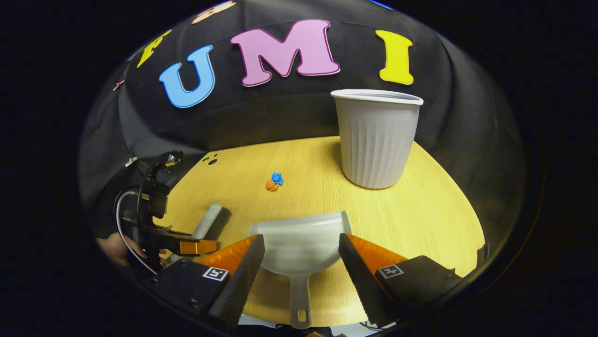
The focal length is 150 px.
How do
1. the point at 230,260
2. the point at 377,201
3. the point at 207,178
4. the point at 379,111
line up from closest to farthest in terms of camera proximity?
the point at 230,260
the point at 379,111
the point at 377,201
the point at 207,178

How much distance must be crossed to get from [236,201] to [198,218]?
144 millimetres

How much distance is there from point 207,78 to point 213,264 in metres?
0.689

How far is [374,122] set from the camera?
10.02 inches

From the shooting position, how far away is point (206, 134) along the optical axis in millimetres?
632

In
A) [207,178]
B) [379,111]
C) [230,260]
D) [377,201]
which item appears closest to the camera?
[230,260]

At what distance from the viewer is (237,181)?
48.4cm

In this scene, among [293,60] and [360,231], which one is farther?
[293,60]

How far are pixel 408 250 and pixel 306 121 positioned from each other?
0.620 m

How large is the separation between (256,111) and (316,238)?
574 millimetres

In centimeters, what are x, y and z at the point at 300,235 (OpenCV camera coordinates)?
(0.1, 14.8, 28.5)

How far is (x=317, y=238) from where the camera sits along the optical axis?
27.2cm

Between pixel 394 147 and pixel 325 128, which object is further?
pixel 325 128

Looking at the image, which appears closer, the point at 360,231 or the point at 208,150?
the point at 360,231

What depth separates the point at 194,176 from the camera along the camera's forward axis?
0.556m

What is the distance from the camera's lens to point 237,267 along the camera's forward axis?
8.1 cm

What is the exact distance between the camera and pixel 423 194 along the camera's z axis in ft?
1.002

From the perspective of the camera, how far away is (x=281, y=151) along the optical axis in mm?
622

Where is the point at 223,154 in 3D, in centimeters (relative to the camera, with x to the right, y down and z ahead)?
(-39.4, -10.2, 69.3)

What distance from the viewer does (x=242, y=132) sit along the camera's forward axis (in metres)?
0.649

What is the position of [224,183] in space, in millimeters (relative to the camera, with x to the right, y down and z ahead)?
(-270, 45, 488)

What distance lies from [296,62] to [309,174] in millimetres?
473

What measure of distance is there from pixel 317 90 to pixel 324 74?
0.261 feet
